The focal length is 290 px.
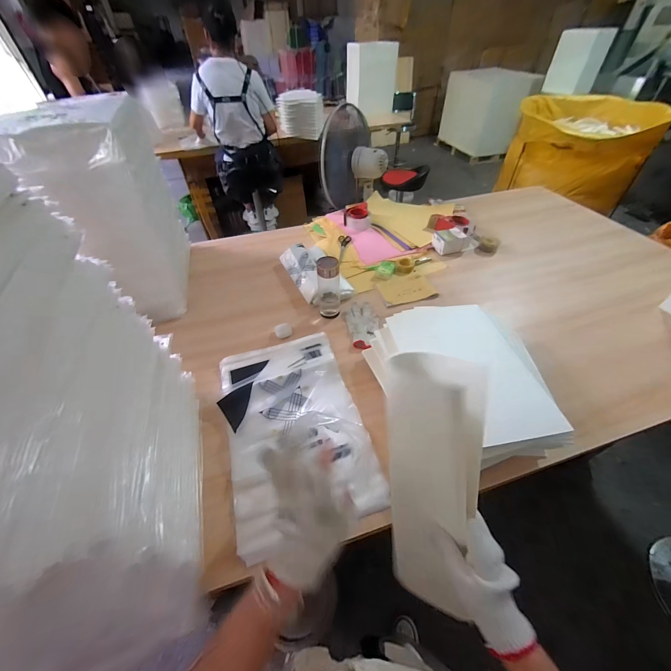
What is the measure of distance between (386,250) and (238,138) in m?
1.325

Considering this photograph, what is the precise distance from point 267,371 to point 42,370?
1.662 feet

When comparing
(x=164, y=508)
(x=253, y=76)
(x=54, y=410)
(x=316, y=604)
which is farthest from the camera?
(x=253, y=76)

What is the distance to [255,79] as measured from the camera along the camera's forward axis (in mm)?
1666

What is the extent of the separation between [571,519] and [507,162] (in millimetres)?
2148

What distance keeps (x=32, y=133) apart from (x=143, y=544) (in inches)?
31.84

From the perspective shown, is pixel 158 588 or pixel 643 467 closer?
pixel 158 588

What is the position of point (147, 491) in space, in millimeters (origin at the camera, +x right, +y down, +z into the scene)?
(-255, 211, 396)

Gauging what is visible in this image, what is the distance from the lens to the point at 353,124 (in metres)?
1.282

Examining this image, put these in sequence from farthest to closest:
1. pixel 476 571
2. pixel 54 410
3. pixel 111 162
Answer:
pixel 111 162 → pixel 476 571 → pixel 54 410

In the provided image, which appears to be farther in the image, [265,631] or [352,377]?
[352,377]

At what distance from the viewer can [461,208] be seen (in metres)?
1.342

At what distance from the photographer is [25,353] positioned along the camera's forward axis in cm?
26.9

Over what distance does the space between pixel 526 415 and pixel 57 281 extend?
2.549 feet

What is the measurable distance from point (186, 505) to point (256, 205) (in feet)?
7.036

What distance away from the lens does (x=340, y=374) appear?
2.545 feet

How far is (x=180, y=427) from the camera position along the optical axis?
0.566 meters

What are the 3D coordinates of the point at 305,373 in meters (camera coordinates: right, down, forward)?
(-0.077, 0.098, 0.749)

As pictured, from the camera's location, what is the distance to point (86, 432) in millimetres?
314

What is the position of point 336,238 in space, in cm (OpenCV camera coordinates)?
(0.3, -39.3, 118.8)

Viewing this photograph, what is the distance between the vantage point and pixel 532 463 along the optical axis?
626 millimetres

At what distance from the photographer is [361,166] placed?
1.308m

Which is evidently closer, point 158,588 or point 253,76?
point 158,588
